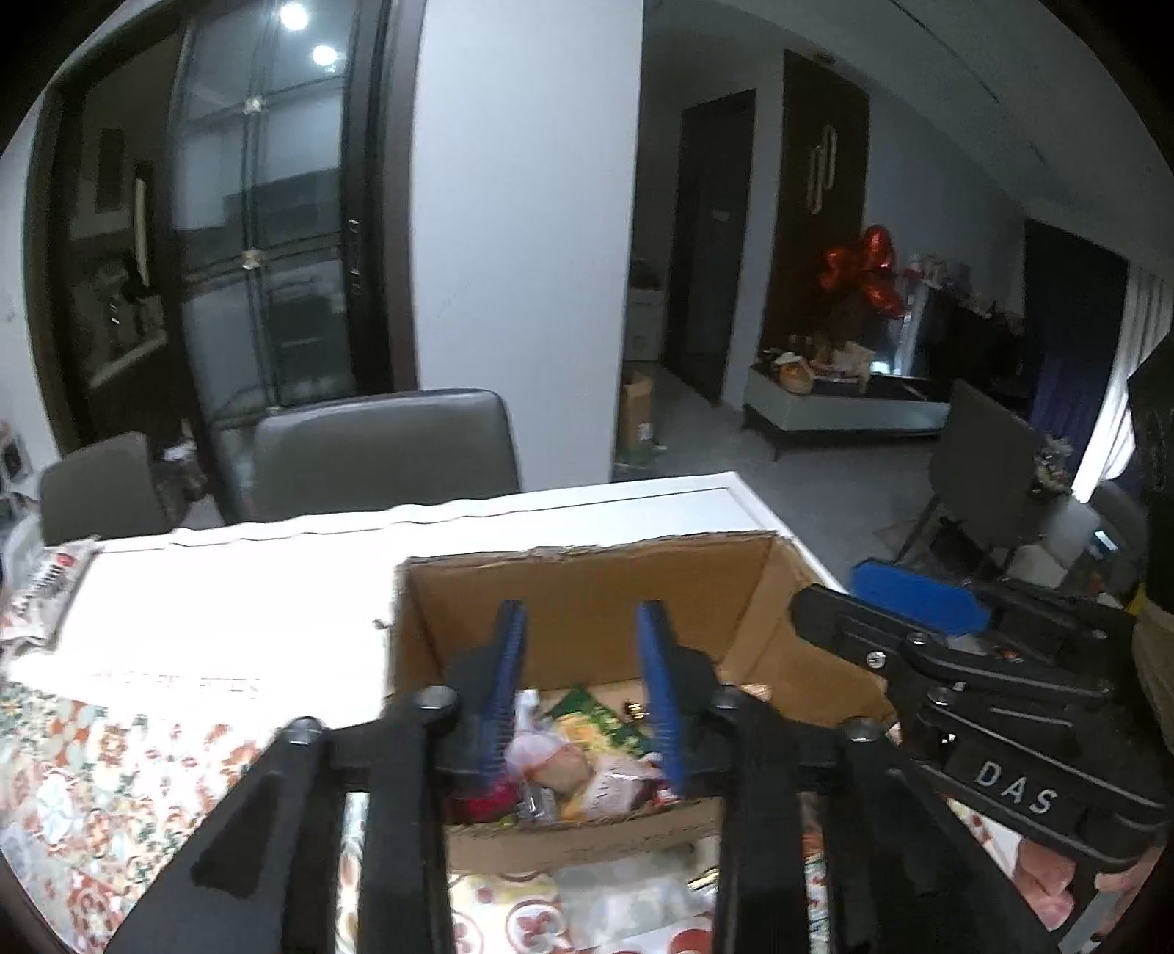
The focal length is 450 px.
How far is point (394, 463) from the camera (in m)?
0.55
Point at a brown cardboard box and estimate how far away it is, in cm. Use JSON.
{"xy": [633, 432], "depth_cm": 148.0}
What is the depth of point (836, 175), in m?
1.67
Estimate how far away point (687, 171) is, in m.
2.51
